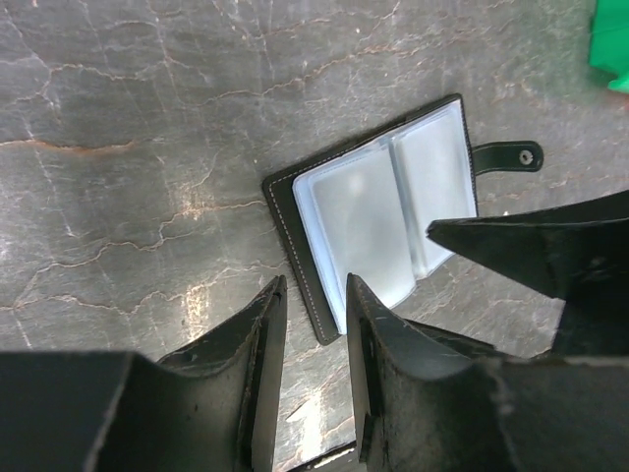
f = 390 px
What is the distance between the camera and point x=411, y=199? Roughly is fine. Don't use digits.
=> Nine inches.
how far between point x=20, y=311 and point x=347, y=393
Roughly is fine. Don't use digits.
=> Seven inches.
Identify the one closer to the camera: point x=20, y=311 or point x=379, y=386.
=> Point x=379, y=386.
How distant is point x=332, y=186 from point x=411, y=199? Roughly is fine. Don't use digits.
=> Two inches.
Which is closest to the camera between point x=175, y=196 and point x=347, y=393?
=> Point x=175, y=196.
How far does the camera sit from point x=386, y=190? Roughly is fine. Don't use digits.
=> Nine inches.
depth of point x=332, y=186
Roughly is fine. Don't use digits.
=> Eight inches.
